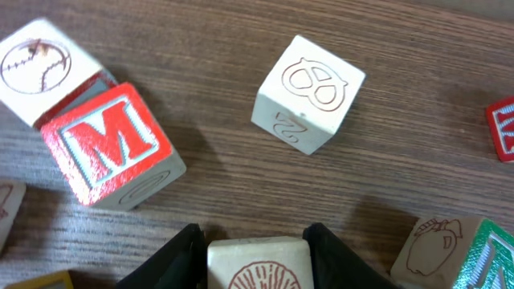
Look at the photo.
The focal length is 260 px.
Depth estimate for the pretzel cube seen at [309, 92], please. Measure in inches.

3.7 inches

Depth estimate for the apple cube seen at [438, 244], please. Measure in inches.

3.7 inches

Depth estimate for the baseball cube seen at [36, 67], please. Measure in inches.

3.4 inches

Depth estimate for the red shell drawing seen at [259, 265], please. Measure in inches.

2.9 inches

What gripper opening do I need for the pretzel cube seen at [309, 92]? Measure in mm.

31 millimeters

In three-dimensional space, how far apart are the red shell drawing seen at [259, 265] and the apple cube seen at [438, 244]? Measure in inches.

2.7 inches

